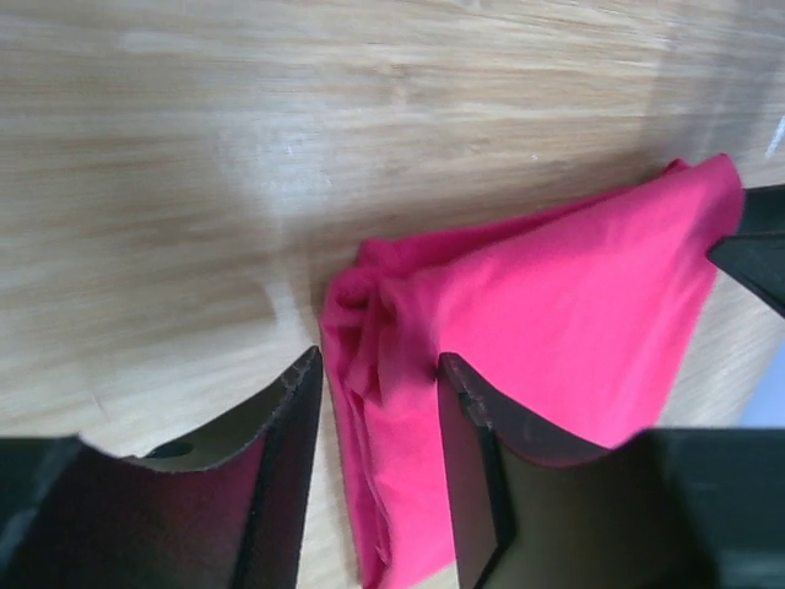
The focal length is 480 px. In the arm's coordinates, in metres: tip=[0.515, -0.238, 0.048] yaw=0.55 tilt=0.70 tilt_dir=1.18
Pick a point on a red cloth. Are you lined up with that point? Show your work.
Red cloth: pixel (586, 291)
Going straight down, the gripper lands at: (374, 348)
Offset right in the image: about 0.098 m
Offset up in the image: about -0.004 m
Image right, in the arm's axes = (cos(yaw), sin(yaw)) = (cos(0.55), sin(0.55)) = (0.853, 0.523)
Image up, in the arm's axes = (-sin(yaw), cos(yaw)) = (-0.523, 0.853)
Move = offset right * image right + offset up * image up = 0.098 * (0.853, 0.523) + (-0.004) * (-0.523, 0.853) = (0.086, 0.048) m
New position = tip + move = (0.515, -0.238) + (0.086, 0.048) = (0.601, -0.190) m
Length of the move = sqrt(0.086^2 + 0.048^2) = 0.098 m
Lined up (within 0.02 m)? 0.098 >= 0.02, so no
